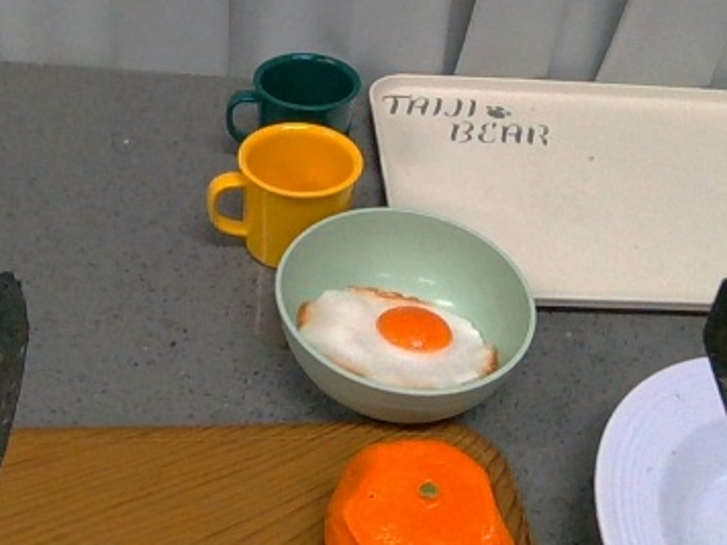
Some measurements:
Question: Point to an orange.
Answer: (x=419, y=533)

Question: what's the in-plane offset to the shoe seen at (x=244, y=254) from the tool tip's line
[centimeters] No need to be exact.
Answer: Not in this picture

